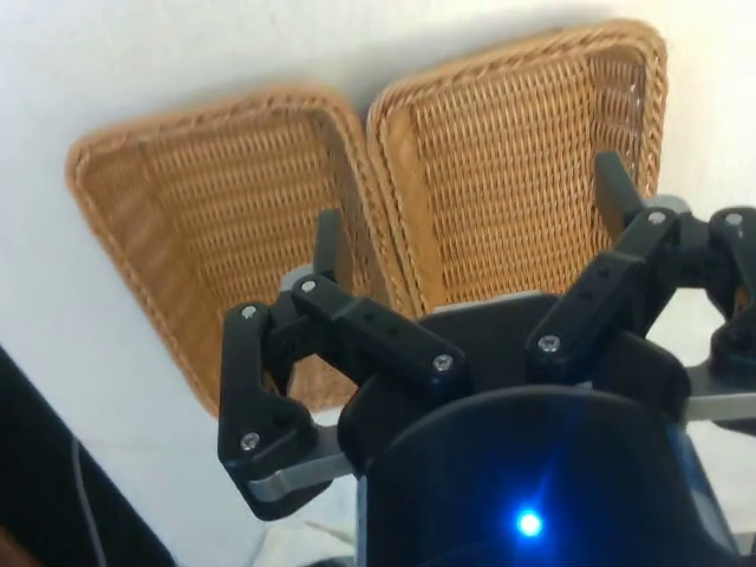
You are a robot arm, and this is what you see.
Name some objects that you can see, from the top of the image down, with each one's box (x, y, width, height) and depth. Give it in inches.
- brown wicker basket: [367, 20, 299, 295]; 21.5 in
- brown wicker basket: [67, 86, 324, 329]; 22.2 in

